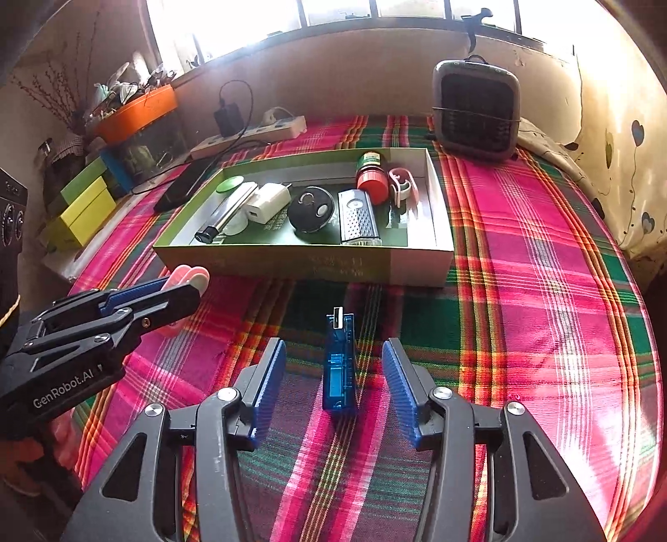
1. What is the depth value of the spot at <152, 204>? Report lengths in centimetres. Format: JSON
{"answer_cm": 36.0}
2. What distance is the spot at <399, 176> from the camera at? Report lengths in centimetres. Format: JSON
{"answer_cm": 22.7}
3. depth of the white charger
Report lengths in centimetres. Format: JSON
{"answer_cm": 22.6}
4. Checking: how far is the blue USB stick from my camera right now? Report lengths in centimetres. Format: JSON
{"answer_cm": 12.1}
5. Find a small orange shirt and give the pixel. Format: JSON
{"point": null}
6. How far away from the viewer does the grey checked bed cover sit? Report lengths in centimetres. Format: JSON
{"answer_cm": null}
